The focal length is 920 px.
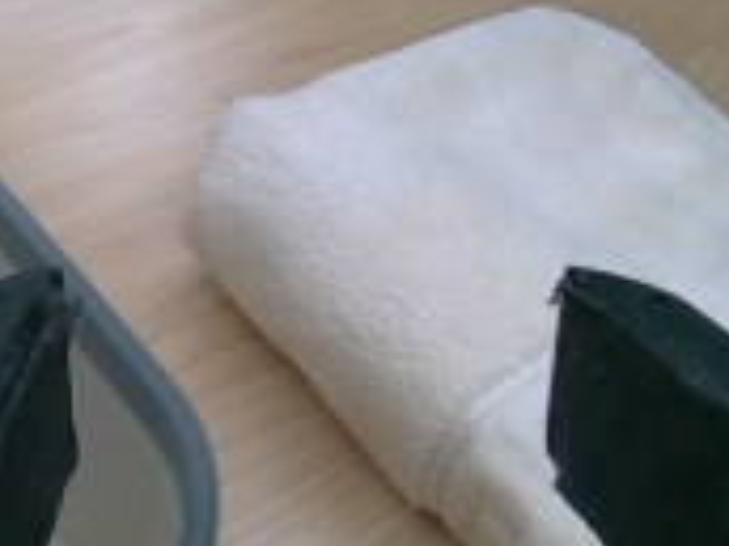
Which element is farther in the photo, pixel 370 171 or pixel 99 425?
pixel 370 171

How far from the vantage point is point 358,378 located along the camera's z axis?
0.22 metres

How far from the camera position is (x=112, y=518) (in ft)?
0.58

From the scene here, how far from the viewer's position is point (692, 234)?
271 mm

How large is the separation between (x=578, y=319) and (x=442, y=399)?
0.12 meters

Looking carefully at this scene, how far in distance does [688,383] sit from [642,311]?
0.01 m

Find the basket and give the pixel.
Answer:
[19,256]

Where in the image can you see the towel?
(502, 230)

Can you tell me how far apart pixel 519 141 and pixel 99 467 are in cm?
16.5

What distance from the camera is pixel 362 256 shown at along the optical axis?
0.23m

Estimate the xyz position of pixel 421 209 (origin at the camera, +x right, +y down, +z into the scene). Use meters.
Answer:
(0.013, -0.016, 0.238)

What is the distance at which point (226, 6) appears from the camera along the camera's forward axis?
1.307 ft

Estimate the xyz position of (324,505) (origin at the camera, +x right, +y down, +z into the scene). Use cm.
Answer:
(-1.1, 6.0, 23.7)

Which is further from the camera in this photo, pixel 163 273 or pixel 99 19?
pixel 99 19

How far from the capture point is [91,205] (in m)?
0.30

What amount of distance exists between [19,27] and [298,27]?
117 millimetres

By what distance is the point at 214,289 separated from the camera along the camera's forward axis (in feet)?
0.93

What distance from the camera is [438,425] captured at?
0.687 ft
